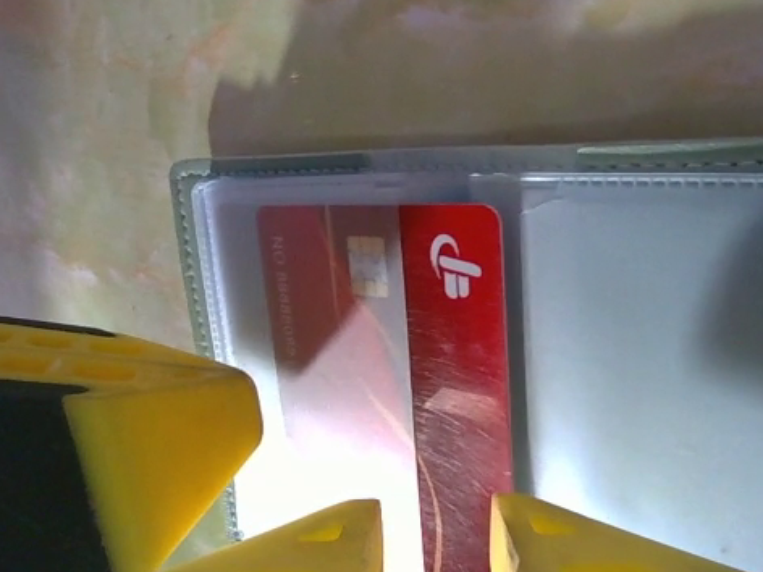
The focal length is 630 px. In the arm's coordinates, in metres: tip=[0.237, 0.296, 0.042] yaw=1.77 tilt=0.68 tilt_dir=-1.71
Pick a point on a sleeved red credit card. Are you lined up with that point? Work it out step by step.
Sleeved red credit card: at (385, 294)
Where the gripper would land if lowered straight down: (498, 476)
Gap right in the image: about -0.022 m
Gap up in the image: about 0.029 m
Image right, in the arm's axes = (cos(yaw), sin(yaw)) = (cos(1.77), sin(1.77)) = (-0.198, 0.980)
Image up, in the arm's axes = (-sin(yaw), cos(yaw)) = (-0.980, -0.198)
Move = gap right * image right + gap up * image up = -0.022 * (-0.198, 0.980) + 0.029 * (-0.980, -0.198) = (-0.024, -0.027) m
Target = tip + move = (0.237, 0.296) + (-0.024, -0.027) = (0.213, 0.269) m
Length of the move = sqrt((-0.024)^2 + (-0.027)^2) = 0.036 m
Lined up (within 0.02 m)? 0.036 >= 0.02, so no
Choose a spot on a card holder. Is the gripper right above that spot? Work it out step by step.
Card holder: at (723, 302)
Where the gripper would land if lowered straight down: (498, 476)
Gap right in the image: about 0.032 m
Gap up in the image: about 0.034 m
Image right, in the arm's axes = (cos(yaw), sin(yaw)) = (cos(1.77), sin(1.77)) = (-0.198, 0.980)
Image up, in the arm's axes = (-sin(yaw), cos(yaw)) = (-0.980, -0.198)
Move = gap right * image right + gap up * image up = 0.032 * (-0.198, 0.980) + 0.034 * (-0.980, -0.198) = (-0.040, 0.025) m
Target = tip + move = (0.237, 0.296) + (-0.040, 0.025) = (0.197, 0.321) m
Length of the move = sqrt((-0.040)^2 + 0.025^2) = 0.047 m
Lined up (within 0.02 m)? 0.047 >= 0.02, so no
